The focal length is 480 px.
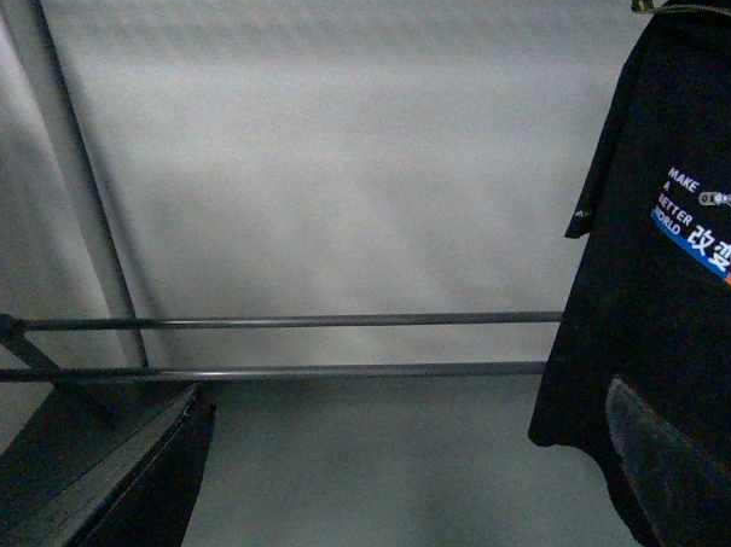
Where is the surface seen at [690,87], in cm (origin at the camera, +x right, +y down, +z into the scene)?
(39.1, -22.4, 58.5)

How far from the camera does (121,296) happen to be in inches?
55.90

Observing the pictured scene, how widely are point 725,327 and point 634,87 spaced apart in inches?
12.72

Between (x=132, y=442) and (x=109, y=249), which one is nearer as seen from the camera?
(x=132, y=442)

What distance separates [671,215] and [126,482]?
71.6 centimetres

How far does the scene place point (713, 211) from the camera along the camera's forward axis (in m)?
0.569

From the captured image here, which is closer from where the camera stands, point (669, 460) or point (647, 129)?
point (669, 460)

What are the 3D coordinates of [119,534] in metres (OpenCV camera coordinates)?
(-0.035, 0.038, 0.067)

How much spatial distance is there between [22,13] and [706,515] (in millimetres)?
1437

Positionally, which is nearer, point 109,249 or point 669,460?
point 669,460

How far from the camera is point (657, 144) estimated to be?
2.075ft

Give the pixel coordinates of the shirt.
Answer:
(660,315)

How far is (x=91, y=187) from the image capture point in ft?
4.188

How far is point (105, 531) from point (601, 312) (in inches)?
31.56

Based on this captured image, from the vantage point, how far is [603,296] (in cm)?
74.7

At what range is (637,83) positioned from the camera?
2.052ft

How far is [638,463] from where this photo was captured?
0.293 feet

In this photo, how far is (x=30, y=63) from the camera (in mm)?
1093
